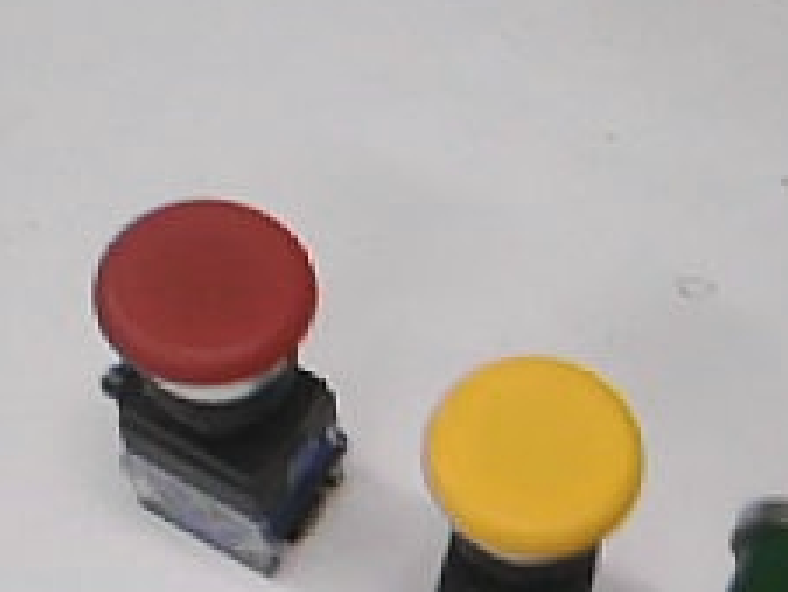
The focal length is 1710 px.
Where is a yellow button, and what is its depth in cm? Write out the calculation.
Pixel: (530, 446)
Edge pixels: (425, 460), (642, 460)
Apparent size = 642 - 425 = 217 px
Real size ≈ 3.7 cm
Depth = focal length · real size / apparent size = 1710 · 3.7 / 217 = 29.2 cm
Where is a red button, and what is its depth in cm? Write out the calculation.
Pixel: (204, 292)
Edge pixels: (96, 292), (316, 292)
Apparent size = 316 - 96 = 220 px
Real size ≈ 3.8 cm
Depth = focal length · real size / apparent size = 1710 · 3.8 / 220 = 29.5 cm
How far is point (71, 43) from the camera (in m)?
0.42
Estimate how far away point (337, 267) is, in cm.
39.6
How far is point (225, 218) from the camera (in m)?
0.31
